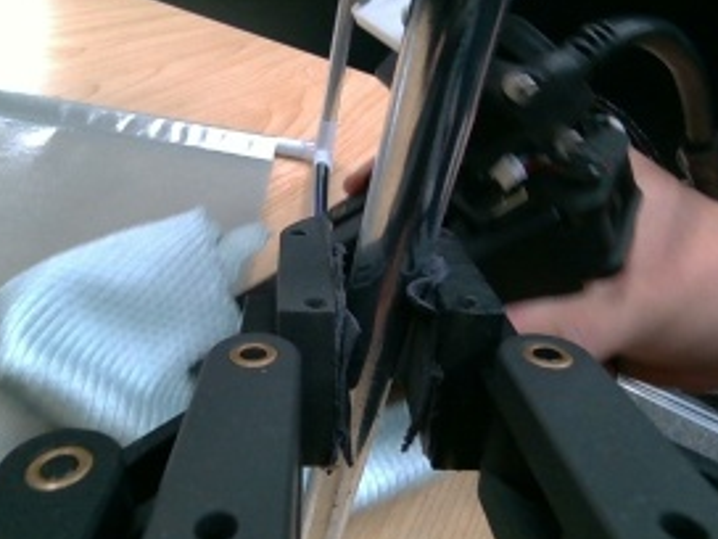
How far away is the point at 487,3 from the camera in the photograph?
68 mm

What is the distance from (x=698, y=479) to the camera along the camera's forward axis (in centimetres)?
5.8

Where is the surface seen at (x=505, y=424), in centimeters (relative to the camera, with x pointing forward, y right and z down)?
(7.8, 1.9, 2.0)

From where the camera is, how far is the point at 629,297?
16.7 cm

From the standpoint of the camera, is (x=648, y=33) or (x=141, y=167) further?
(x=141, y=167)

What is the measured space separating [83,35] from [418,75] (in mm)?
469

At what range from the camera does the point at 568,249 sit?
153 mm

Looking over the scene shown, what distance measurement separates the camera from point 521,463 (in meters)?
0.07

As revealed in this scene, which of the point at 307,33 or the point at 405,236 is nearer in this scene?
the point at 405,236

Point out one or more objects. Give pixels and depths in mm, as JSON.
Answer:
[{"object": "light blue cloth", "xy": [122, 326], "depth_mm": 167}]

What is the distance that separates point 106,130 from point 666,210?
287mm

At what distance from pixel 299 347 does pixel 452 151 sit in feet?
0.11

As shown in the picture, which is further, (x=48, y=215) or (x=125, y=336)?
(x=48, y=215)

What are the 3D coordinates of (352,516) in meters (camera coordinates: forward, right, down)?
(0.170, -0.002, 0.073)

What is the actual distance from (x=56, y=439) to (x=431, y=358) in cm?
4.9

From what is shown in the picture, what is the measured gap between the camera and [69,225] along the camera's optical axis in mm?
247

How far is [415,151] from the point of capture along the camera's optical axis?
7.7 cm

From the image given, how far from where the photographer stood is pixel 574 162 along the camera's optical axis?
14.8cm
